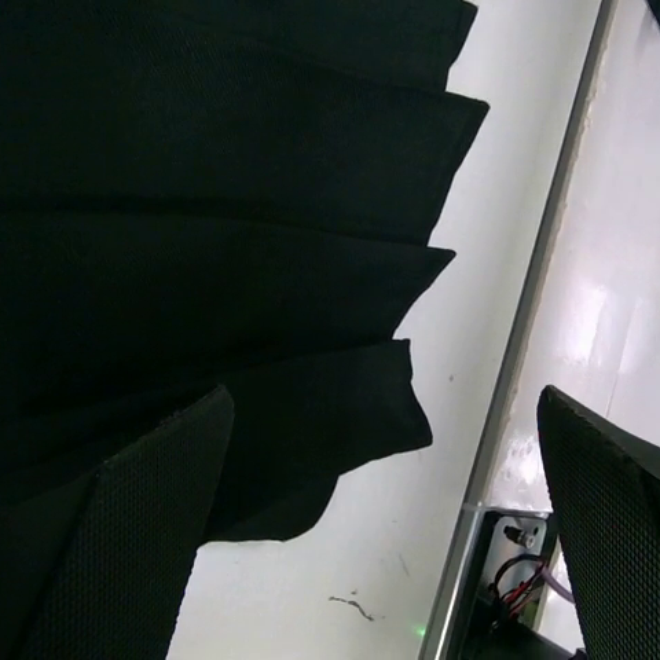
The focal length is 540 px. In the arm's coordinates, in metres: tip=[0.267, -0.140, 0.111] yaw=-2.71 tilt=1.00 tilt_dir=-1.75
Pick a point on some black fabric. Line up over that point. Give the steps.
Black fabric: pixel (110, 106)
Where the gripper would land: (247, 357)
Error right in the picture ≈ -0.044 m
Error up in the picture ≈ 0.086 m
Picture right, in the arm's axes = (cos(yaw), sin(yaw)) = (cos(-2.71), sin(-2.71)) = (-0.908, -0.418)
Picture up, in the arm's axes = (-sin(yaw), cos(yaw)) = (0.418, -0.908)
Move = error right × picture right + error up × picture up = -0.044 × (-0.908, -0.418) + 0.086 × (0.418, -0.908) = (0.076, -0.060) m
New position = tip + move = (0.267, -0.140) + (0.076, -0.060) = (0.343, -0.200) m
Length of the move = √(0.076² + (-0.060)²) = 0.097 m
Lined up before moving (within 0.02 m)? 0.097 ≥ 0.02, so no
